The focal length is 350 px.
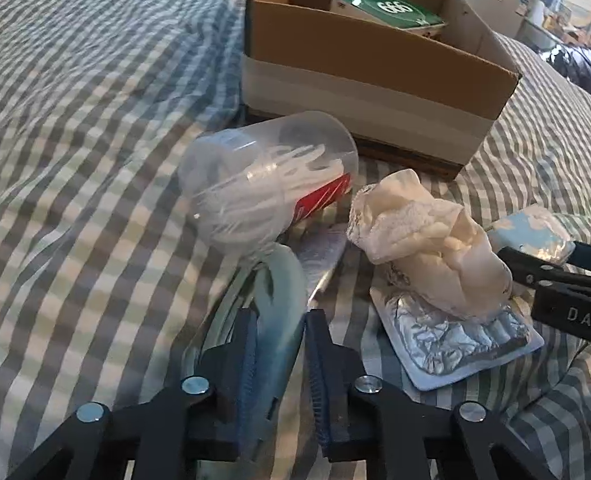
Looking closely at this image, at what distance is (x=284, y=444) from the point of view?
121mm

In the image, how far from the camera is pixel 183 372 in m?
0.129

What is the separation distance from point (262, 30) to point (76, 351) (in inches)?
7.79

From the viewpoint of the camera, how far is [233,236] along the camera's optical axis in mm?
155

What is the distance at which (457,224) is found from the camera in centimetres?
16.7

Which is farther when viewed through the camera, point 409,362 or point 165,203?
point 165,203

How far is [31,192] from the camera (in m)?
0.156

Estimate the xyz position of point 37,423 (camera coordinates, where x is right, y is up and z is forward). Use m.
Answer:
(-0.102, -0.075, 0.095)

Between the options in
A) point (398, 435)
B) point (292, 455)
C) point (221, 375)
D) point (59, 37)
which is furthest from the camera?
point (59, 37)

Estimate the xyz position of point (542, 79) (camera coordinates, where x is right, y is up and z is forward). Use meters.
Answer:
(0.418, 0.264, 0.422)

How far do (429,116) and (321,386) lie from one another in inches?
7.69

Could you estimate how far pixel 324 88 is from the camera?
0.686 feet

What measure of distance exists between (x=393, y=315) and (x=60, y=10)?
0.543 m

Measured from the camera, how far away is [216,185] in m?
0.151

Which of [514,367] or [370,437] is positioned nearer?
[370,437]

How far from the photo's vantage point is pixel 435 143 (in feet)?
0.750

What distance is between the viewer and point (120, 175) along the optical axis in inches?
6.52

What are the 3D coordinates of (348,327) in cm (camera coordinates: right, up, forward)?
(2.7, -4.4, 17.0)

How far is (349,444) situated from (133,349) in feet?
0.332

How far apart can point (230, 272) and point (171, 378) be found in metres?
0.063

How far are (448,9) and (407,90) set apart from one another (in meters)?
0.202

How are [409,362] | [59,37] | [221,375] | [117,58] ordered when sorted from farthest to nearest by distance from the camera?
[59,37] > [117,58] > [409,362] > [221,375]

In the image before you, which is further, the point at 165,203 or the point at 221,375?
the point at 165,203
